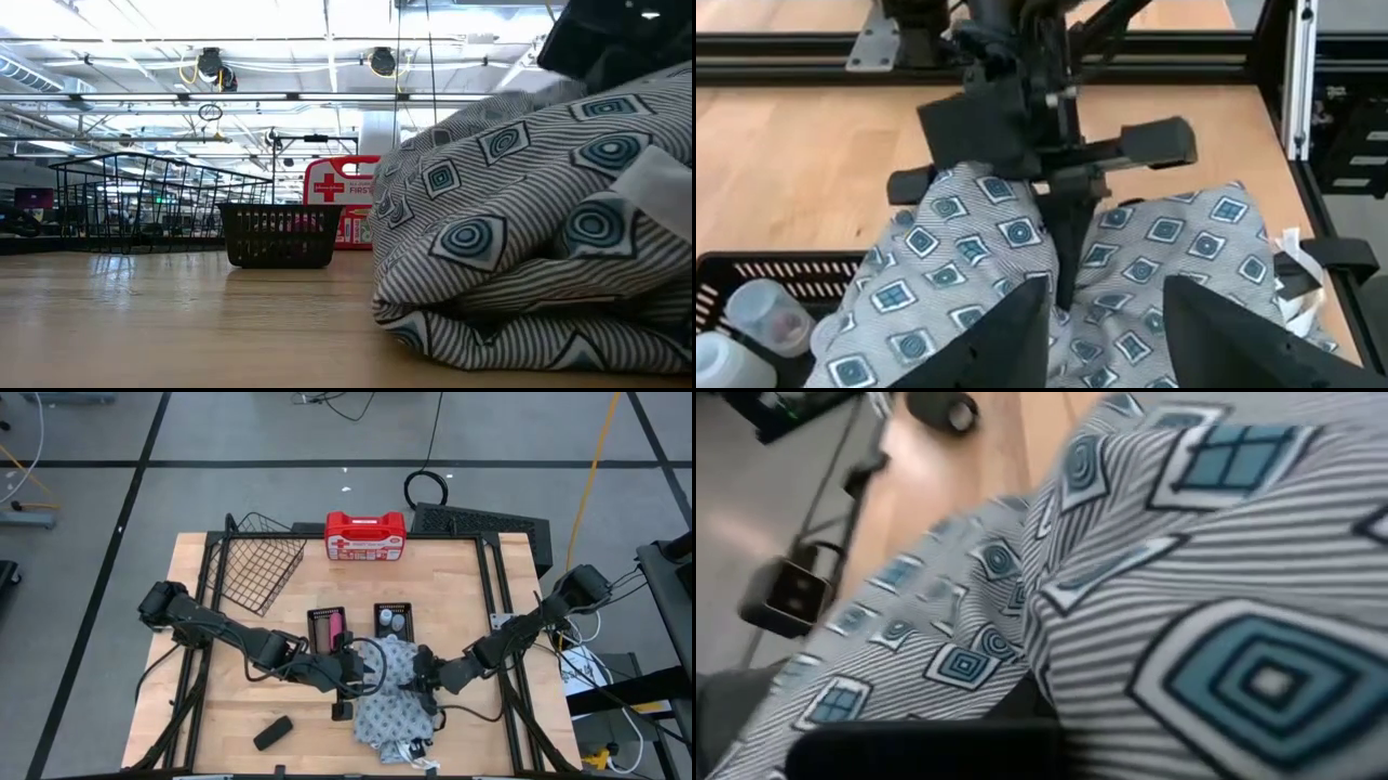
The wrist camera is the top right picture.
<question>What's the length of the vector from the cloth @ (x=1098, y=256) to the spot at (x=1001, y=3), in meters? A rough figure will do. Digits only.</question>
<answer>0.16</answer>
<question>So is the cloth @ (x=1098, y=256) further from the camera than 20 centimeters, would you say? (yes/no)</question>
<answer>Yes.</answer>
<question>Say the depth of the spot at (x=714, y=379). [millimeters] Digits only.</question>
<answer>280</answer>
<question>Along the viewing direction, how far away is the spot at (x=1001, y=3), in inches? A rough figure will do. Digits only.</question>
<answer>9</answer>
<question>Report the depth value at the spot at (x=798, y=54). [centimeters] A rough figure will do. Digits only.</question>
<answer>56</answer>
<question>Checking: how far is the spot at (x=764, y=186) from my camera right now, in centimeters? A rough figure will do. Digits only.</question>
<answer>45</answer>
